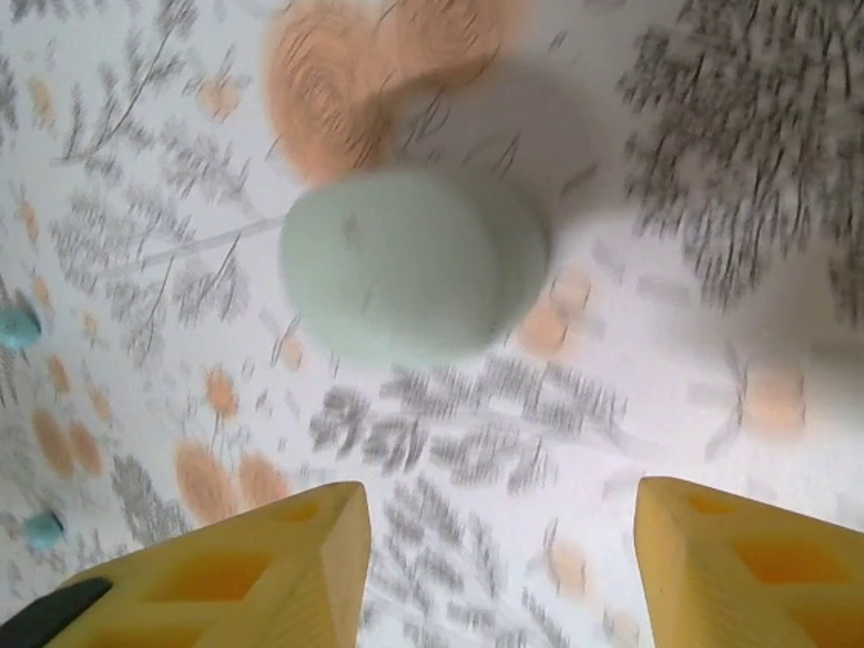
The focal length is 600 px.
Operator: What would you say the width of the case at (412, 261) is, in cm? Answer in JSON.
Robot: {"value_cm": 4.1}
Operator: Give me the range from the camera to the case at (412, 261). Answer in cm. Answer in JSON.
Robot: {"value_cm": 11.8}
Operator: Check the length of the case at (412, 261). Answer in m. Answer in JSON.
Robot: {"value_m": 0.061}
